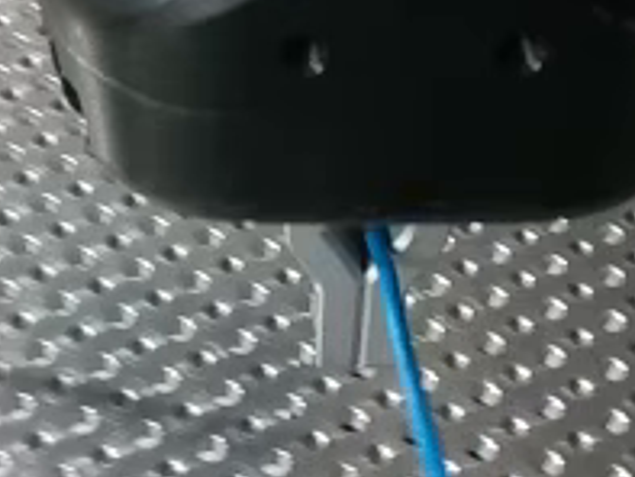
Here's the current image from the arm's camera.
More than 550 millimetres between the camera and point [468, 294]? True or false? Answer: False.
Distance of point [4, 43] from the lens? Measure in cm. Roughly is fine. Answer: About 40 centimetres from the camera.
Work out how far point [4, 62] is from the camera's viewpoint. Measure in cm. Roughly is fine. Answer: Looks like 39 centimetres.
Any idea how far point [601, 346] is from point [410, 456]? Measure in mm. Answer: Looks like 80 millimetres.
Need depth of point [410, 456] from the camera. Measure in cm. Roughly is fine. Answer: 30 centimetres, roughly.
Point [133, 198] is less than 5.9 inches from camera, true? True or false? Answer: False.
